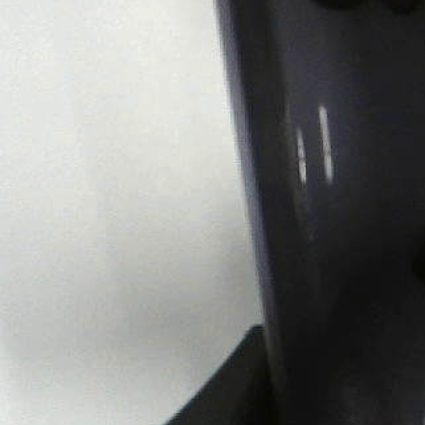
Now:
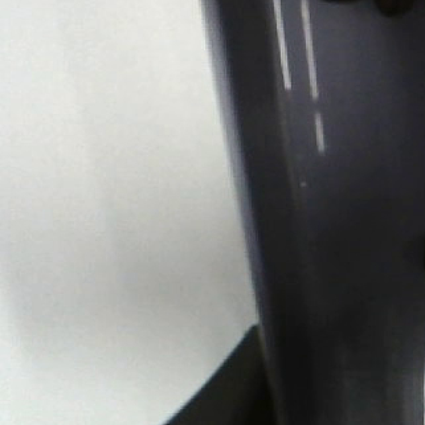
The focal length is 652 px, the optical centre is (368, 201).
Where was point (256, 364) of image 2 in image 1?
on the gripper
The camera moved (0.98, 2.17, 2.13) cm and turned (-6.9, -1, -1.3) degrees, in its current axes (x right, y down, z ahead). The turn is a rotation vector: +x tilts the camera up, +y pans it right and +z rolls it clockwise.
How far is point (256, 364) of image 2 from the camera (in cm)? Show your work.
Match in image 1: it moves with the camera, so can't triangulate
Depth by eye ≈ 10.0 cm
